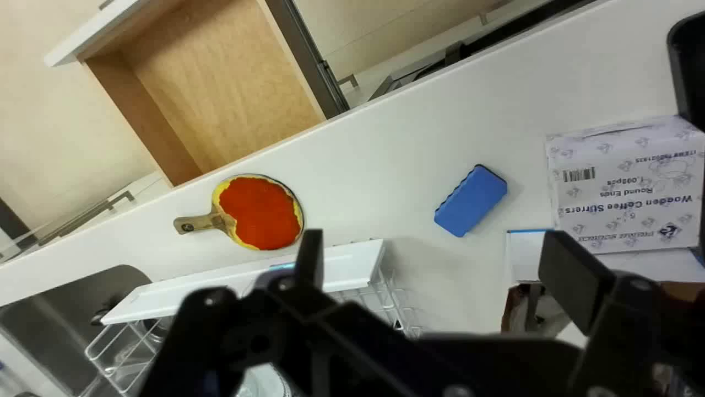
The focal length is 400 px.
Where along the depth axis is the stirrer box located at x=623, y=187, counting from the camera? 17 inches
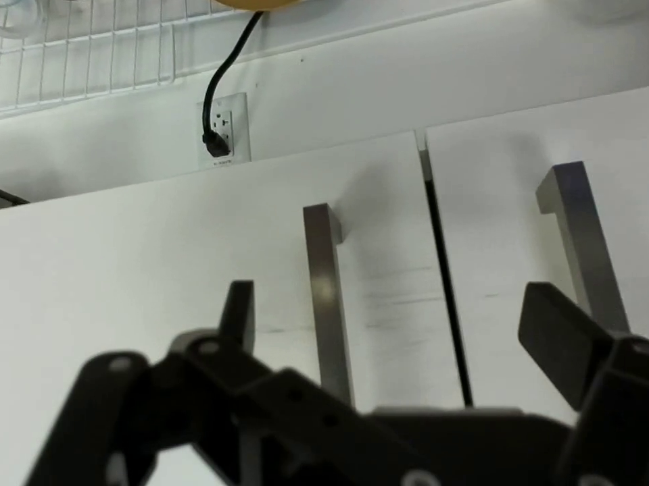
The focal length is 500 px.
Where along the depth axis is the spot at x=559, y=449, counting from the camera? 3 inches
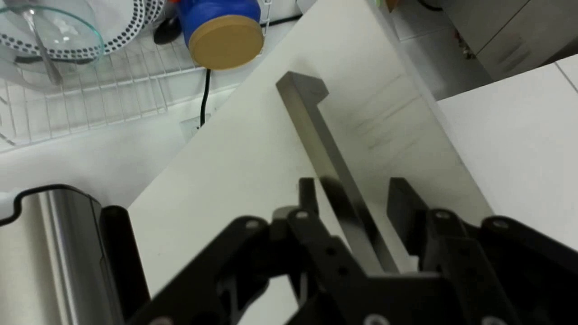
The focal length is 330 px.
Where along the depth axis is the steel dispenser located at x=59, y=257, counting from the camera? 19 inches
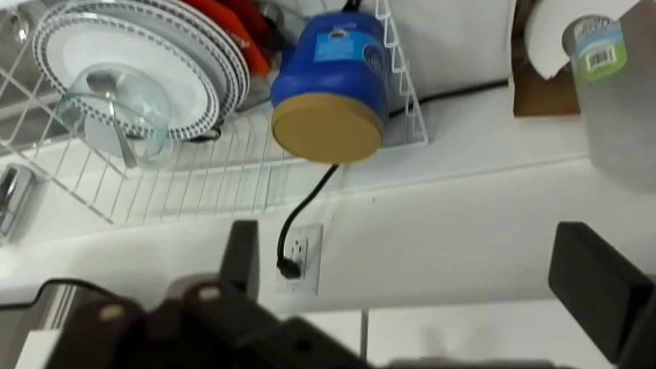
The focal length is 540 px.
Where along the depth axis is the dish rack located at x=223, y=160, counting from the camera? 39 inches
